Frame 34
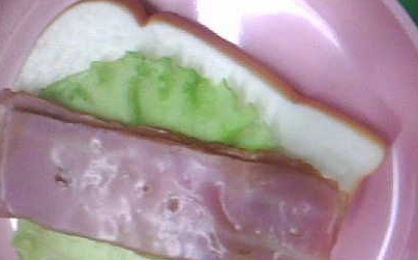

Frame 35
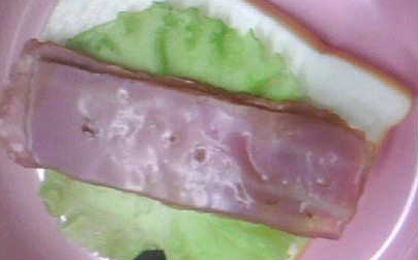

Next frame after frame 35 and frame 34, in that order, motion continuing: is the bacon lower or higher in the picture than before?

lower

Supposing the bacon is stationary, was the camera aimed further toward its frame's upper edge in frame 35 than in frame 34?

no

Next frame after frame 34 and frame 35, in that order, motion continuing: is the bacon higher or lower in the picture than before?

higher

